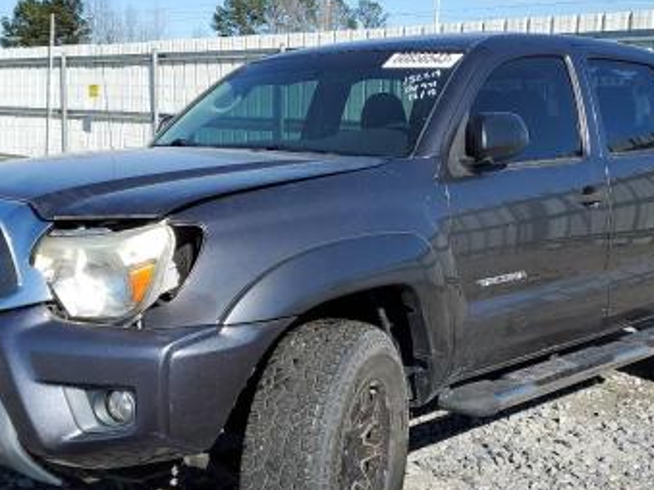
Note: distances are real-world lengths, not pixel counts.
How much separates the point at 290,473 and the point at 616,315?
2294mm

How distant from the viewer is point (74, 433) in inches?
114

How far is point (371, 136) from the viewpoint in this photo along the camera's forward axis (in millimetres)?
3948

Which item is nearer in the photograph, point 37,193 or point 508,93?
point 37,193

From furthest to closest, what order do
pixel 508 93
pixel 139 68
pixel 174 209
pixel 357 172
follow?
pixel 139 68 > pixel 508 93 > pixel 357 172 > pixel 174 209

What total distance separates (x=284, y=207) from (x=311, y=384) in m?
0.58

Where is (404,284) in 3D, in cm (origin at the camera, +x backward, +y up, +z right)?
(-348, -14, 27)

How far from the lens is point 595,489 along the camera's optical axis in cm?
430

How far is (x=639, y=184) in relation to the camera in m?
4.79

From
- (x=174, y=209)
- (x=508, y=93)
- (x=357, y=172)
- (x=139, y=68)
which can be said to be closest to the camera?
(x=174, y=209)

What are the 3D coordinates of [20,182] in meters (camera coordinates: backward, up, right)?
(-3.38, 0.22, -1.06)

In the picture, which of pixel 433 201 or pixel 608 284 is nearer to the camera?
pixel 433 201

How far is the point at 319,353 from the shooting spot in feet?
10.5

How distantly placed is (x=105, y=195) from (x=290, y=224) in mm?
593

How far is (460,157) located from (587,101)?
44.1 inches

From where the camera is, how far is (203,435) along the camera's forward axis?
2.97m

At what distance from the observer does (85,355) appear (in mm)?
2853

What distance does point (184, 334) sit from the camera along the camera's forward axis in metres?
2.89

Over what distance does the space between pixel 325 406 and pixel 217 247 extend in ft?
1.99

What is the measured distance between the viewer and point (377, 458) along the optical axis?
11.2ft

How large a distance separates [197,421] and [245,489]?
34 centimetres

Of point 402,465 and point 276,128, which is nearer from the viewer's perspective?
point 402,465

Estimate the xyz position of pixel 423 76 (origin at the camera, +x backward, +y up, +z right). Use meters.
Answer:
(-4.05, 0.69, 0.39)
